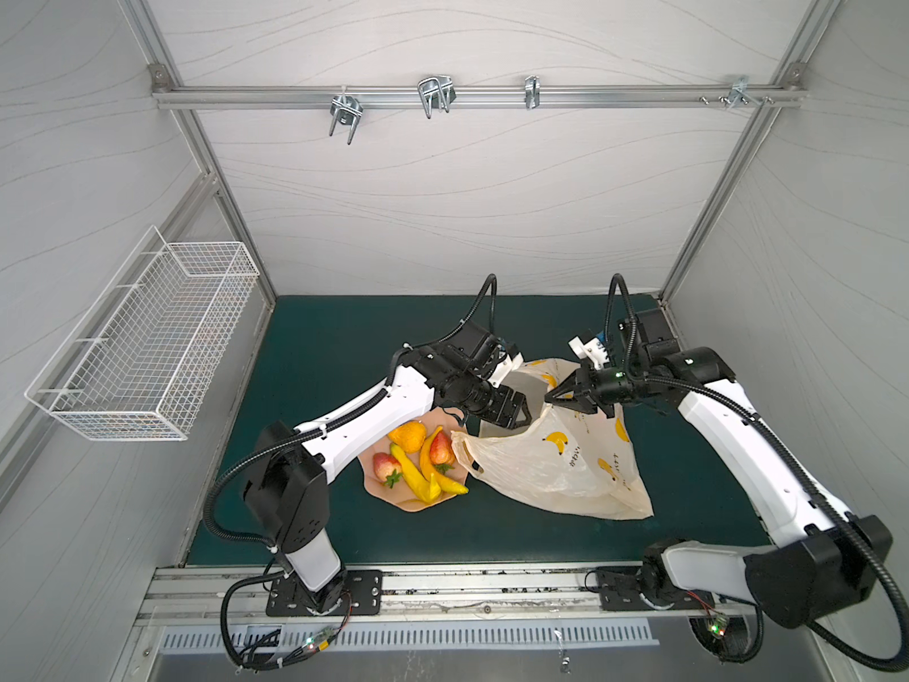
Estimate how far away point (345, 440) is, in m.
0.477
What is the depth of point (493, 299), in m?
0.761
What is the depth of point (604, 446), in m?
0.871
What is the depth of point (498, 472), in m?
0.740
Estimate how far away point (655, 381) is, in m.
0.556
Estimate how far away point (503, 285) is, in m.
1.253
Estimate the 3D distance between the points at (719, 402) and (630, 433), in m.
0.466
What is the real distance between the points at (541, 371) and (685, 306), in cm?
68.1
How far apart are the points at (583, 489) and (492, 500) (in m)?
0.169
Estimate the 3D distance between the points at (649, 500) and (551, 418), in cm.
29.3
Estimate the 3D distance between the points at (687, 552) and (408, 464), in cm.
52.2
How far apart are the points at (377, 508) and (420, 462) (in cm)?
12.8
